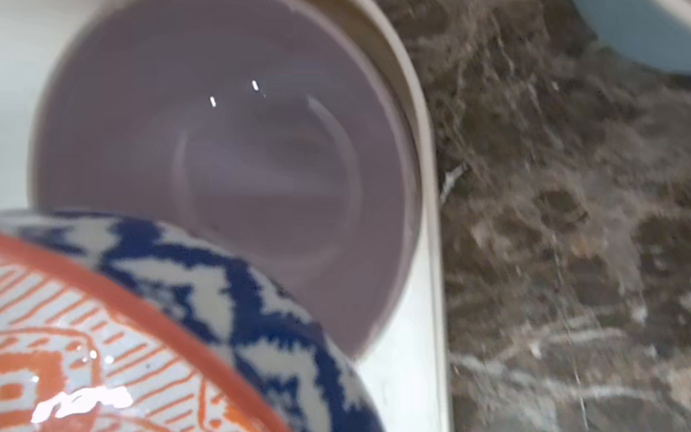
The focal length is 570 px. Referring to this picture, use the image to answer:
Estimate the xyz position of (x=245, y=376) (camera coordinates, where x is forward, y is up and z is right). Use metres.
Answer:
(0.063, -0.017, -0.011)

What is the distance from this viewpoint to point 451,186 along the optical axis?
8.20 inches

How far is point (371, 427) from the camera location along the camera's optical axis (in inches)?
3.05

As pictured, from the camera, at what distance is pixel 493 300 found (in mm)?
210

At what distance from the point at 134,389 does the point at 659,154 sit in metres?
0.176

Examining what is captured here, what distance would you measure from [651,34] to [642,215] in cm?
9.3

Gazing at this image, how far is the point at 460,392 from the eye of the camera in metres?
0.219

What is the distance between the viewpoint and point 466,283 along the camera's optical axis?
21.2 cm

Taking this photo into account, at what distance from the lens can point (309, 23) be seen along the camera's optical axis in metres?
0.140

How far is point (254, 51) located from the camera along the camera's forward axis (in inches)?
6.07

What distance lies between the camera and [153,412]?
0.140m

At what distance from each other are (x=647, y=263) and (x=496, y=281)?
0.054 m

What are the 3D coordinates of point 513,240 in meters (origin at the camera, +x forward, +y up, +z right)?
(0.205, -0.009, 0.063)

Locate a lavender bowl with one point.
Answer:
(232, 166)

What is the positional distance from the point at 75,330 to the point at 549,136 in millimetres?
156
